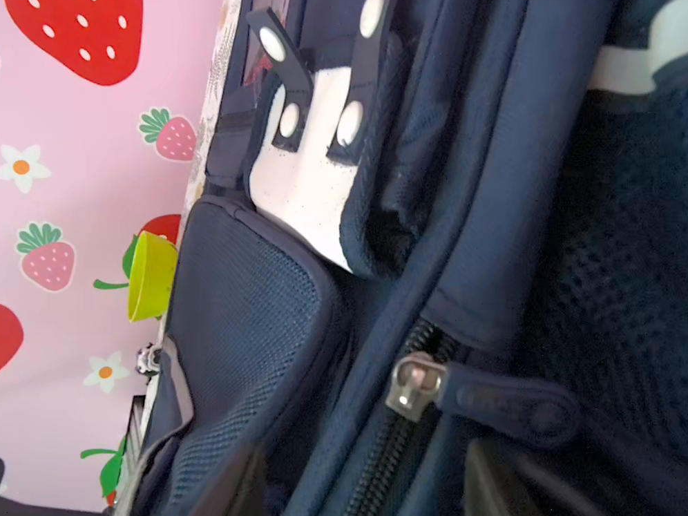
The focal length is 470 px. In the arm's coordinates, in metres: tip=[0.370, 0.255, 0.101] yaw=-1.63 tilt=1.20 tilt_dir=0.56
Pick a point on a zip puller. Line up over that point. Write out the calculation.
Zip puller: at (416, 384)
Spot straight below the gripper: (401, 466)
Offset right in the picture ≈ 0.007 m
Offset up in the picture ≈ 0.015 m
Picture right, in the arm's axes = (cos(yaw), sin(yaw)) = (cos(-1.63), sin(-1.63)) = (-0.059, -0.998)
Picture up, in the arm's axes = (-sin(yaw), cos(yaw)) = (0.998, -0.059)
Move = offset right × picture right + offset up × picture up = 0.007 × (-0.059, -0.998) + 0.015 × (0.998, -0.059) = (0.015, -0.008) m
New position = tip + move = (0.370, 0.255) + (0.015, -0.008) = (0.385, 0.247) m
Length of the move = √(0.015² + (-0.008)²) = 0.017 m
Lined up before the move (within 0.02 m)? 0.017 < 0.02, so yes
